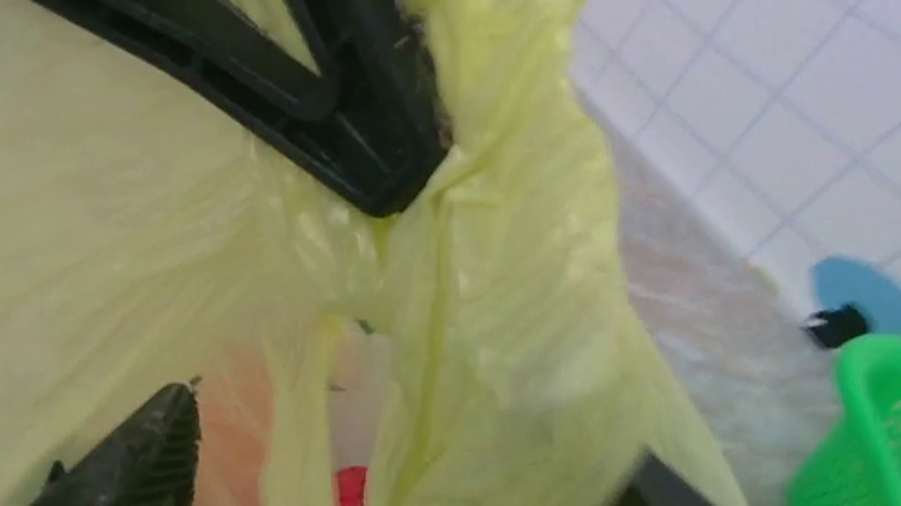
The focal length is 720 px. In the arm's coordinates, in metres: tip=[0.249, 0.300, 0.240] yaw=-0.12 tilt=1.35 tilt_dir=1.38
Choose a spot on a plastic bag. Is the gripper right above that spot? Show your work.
Plastic bag: pixel (514, 333)
Going straight down, the gripper lands at: (367, 421)
Error right in the image ≈ 0.005 m
Error up in the image ≈ -0.007 m, ignoring height (the point only appears above the landing spot because of the viewpoint)
Image right, in the arm's axes = (cos(yaw), sin(yaw)) = (cos(-0.12), sin(-0.12)) = (0.993, -0.120)
Image up, in the arm's axes = (-sin(yaw), cos(yaw)) = (0.120, 0.993)
Move = error right * image right + error up * image up = 0.005 * (0.993, -0.120) + (-0.007) * (0.120, 0.993) = (0.004, -0.008) m
Target = tip + move = (0.249, 0.300) + (0.004, -0.008) = (0.253, 0.292) m
Length of the move = sqrt(0.004^2 + (-0.008)^2) = 0.009 m
Lined up (within 0.02 m)? 0.009 < 0.02, so yes
